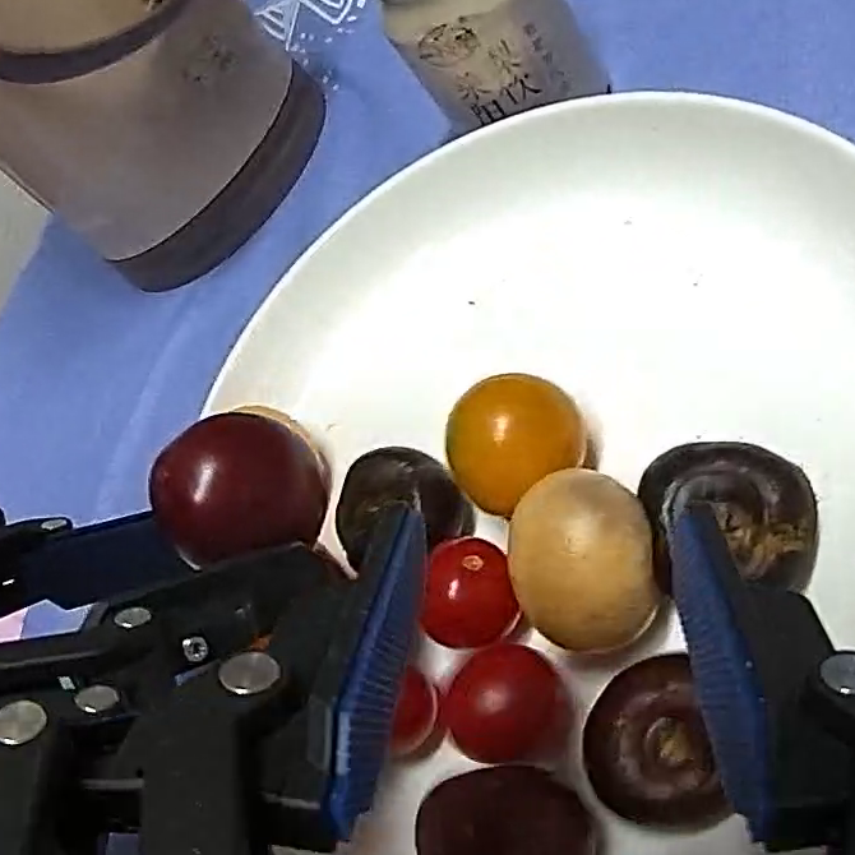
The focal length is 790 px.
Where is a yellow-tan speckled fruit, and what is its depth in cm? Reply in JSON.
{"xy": [579, 549], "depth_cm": 17.3}
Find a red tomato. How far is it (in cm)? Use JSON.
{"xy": [502, 705], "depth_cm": 17.1}
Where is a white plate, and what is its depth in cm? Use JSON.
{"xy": [707, 267], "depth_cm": 24.3}
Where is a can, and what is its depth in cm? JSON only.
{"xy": [474, 7], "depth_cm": 25.0}
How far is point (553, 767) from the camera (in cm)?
17.9
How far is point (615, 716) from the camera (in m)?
0.163
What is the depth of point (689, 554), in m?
0.108
